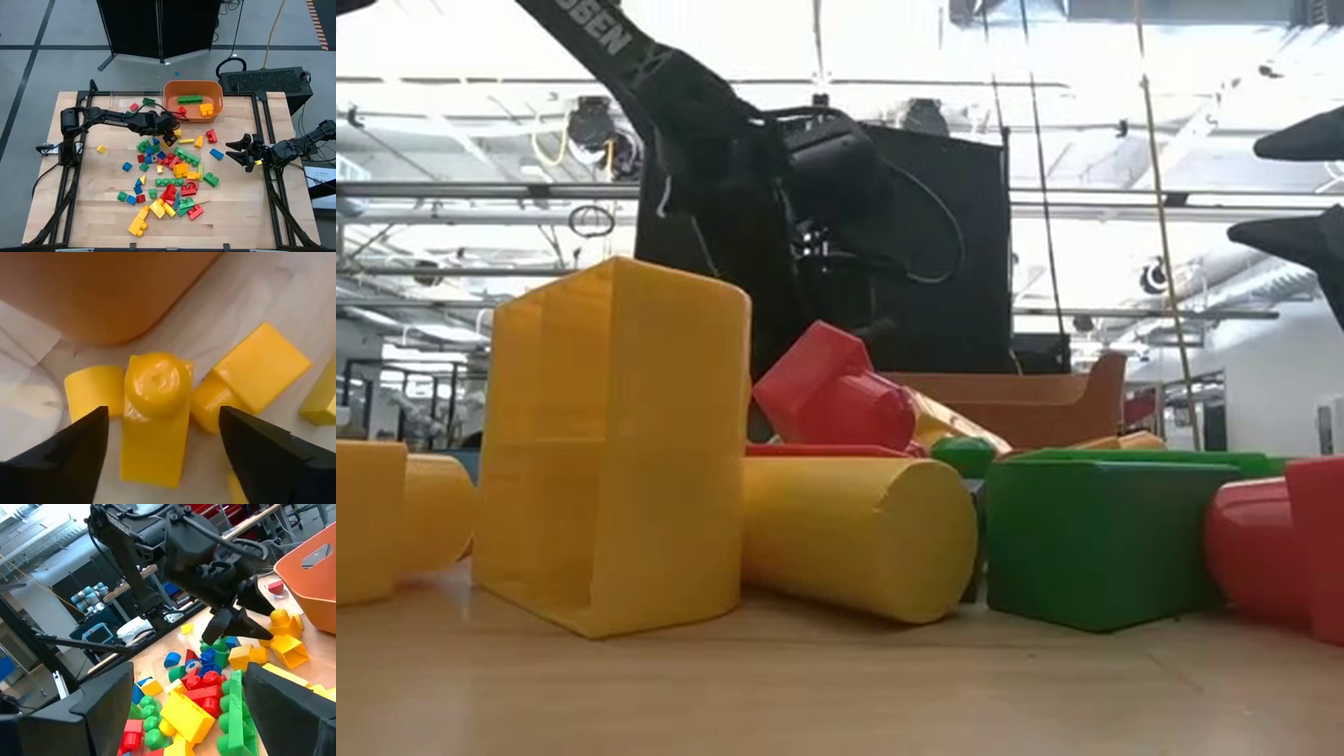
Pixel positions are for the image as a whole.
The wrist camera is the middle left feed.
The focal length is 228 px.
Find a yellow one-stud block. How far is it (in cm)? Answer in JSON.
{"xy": [157, 420], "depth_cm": 10.0}
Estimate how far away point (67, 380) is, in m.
0.133
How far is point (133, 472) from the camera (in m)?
0.112
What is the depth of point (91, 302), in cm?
8.7
